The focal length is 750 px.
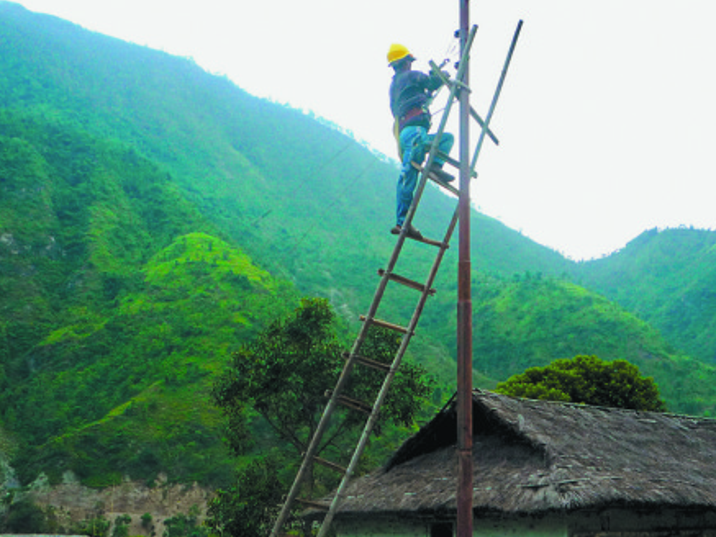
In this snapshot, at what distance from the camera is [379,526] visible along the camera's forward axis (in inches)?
491

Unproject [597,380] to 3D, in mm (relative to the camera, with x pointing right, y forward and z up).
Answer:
(10089, 30652, -4743)

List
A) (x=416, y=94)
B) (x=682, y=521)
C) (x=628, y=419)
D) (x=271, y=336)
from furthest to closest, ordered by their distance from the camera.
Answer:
1. (x=271, y=336)
2. (x=628, y=419)
3. (x=682, y=521)
4. (x=416, y=94)

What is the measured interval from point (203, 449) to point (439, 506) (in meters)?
32.9

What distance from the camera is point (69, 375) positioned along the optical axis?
4939 cm

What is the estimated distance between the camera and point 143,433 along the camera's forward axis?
137 feet

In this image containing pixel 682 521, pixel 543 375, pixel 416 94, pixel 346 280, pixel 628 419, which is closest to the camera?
pixel 416 94

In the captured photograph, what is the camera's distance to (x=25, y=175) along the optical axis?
68.1 metres

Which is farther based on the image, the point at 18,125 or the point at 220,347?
the point at 18,125

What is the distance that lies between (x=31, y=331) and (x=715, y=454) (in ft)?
166

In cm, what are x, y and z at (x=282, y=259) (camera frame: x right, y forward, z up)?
(-724, 7354, 87)

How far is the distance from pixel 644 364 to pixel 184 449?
35.6m

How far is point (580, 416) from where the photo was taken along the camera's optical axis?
1322 cm

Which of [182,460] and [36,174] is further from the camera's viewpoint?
[36,174]

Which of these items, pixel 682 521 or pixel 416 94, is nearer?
pixel 416 94

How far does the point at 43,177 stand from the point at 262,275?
25048 mm

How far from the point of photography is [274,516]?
18.1 meters

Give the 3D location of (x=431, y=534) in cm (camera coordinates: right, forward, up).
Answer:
(115, 1146, -412)

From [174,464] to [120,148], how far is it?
162ft

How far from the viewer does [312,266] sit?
7490cm

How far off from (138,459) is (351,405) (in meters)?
36.6

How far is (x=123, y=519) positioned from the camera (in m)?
37.7

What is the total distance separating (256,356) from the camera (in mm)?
19882
